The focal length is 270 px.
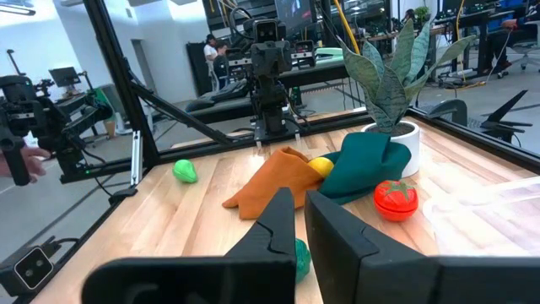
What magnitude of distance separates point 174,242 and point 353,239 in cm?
41.0

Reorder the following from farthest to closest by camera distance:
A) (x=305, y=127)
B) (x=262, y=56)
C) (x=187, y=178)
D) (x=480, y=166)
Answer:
(x=305, y=127), (x=187, y=178), (x=262, y=56), (x=480, y=166)

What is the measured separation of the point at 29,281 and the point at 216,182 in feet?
1.088

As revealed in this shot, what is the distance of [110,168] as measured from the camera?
800 millimetres

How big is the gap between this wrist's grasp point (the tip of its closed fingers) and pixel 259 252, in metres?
0.051

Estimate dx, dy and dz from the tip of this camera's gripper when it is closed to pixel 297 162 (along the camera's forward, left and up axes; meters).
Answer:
(0.303, -0.032, 0.008)

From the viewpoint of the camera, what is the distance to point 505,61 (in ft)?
11.903

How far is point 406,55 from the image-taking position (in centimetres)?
40.5

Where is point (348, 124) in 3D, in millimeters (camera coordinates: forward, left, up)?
(775, -225, 87)

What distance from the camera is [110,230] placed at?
0.498 meters

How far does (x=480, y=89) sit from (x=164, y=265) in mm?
4499

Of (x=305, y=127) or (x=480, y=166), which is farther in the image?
(x=305, y=127)

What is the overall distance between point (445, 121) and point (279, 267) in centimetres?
72.6

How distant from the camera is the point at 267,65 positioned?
0.555m

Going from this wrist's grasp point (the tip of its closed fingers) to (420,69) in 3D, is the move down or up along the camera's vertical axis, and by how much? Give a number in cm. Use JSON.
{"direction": "up", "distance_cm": 15.6}

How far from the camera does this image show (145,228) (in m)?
0.481

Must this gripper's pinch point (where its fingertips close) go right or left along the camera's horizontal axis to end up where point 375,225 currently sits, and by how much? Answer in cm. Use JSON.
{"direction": "right", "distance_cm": 13.2}

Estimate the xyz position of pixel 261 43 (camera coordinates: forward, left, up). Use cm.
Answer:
(55.8, 1.7, 22.8)

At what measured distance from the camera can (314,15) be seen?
100.8cm

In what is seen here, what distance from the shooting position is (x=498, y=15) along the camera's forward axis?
11.380 ft

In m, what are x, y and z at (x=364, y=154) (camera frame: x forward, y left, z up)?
(0.416, -0.143, 0.002)

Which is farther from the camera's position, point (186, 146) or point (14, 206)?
point (14, 206)

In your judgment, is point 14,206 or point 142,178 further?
point 14,206

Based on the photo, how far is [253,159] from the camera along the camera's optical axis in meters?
0.691

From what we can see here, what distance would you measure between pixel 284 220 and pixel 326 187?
1.182 feet

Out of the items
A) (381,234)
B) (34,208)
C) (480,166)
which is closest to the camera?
(381,234)
